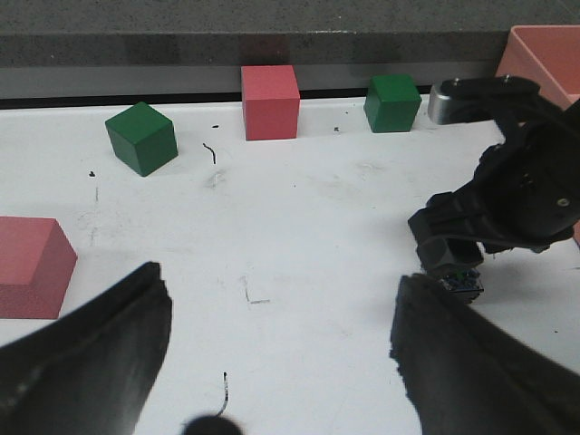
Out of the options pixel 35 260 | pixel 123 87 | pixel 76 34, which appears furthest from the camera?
pixel 123 87

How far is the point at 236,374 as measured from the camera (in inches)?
13.76

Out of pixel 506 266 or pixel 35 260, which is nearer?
pixel 35 260

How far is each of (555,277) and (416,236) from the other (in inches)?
7.86

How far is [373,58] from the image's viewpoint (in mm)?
539

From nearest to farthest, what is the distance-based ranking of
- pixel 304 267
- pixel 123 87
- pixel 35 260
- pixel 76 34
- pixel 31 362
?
pixel 31 362 < pixel 35 260 < pixel 304 267 < pixel 76 34 < pixel 123 87

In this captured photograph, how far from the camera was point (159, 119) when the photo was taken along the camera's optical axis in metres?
0.457

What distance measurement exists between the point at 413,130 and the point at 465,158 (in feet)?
0.229

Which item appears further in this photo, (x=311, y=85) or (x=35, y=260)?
(x=311, y=85)

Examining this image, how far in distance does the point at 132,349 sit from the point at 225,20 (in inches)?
18.60

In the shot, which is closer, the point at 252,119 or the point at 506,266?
the point at 506,266

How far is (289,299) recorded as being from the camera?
39.3 cm

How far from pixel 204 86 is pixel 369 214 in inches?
10.09

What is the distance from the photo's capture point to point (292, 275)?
40.9 centimetres

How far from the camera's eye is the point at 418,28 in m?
0.520

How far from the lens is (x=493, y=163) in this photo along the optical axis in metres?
0.294

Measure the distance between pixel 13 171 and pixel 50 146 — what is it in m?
0.046

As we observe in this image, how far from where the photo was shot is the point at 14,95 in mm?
523

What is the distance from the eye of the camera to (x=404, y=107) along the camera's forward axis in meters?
0.514

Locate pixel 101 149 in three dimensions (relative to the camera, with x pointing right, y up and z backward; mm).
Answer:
(-208, 52, -492)

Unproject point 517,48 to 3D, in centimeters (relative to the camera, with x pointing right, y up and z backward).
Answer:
(25.7, 16.9, -50.9)

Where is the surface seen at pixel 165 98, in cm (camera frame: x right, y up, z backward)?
(-15.6, 12.3, -55.4)

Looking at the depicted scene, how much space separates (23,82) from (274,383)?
43.2 centimetres
